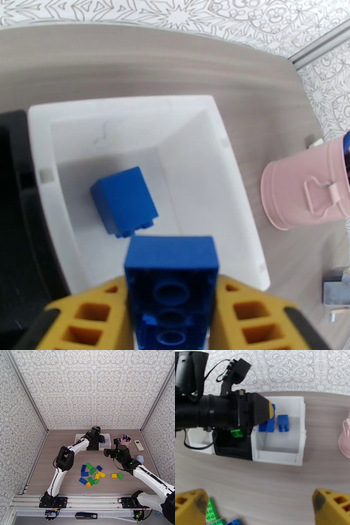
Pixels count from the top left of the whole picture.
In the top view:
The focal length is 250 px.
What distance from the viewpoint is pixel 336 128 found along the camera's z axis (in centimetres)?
46.4

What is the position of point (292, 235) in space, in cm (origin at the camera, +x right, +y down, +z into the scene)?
(16.2, 8.3, 30.2)

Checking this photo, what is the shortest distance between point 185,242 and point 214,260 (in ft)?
0.05

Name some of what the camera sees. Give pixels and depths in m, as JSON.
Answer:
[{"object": "smooth-walled white bin", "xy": [196, 144], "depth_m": 0.175}]

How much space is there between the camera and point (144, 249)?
83 millimetres

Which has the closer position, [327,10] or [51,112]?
[51,112]

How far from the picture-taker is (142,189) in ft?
0.55

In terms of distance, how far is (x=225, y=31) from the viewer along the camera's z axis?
13.52 inches

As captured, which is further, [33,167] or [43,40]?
[43,40]

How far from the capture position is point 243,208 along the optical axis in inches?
6.08

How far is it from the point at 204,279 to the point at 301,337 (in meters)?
0.04

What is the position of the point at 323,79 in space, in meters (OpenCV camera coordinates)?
(0.349, -0.218, 0.456)

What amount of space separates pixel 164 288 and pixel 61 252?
47mm

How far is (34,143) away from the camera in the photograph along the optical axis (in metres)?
0.10

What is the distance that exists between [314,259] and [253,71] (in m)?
0.31

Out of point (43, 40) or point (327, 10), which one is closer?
point (43, 40)

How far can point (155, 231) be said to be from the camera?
0.663 ft

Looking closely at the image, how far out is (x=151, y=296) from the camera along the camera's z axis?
82mm
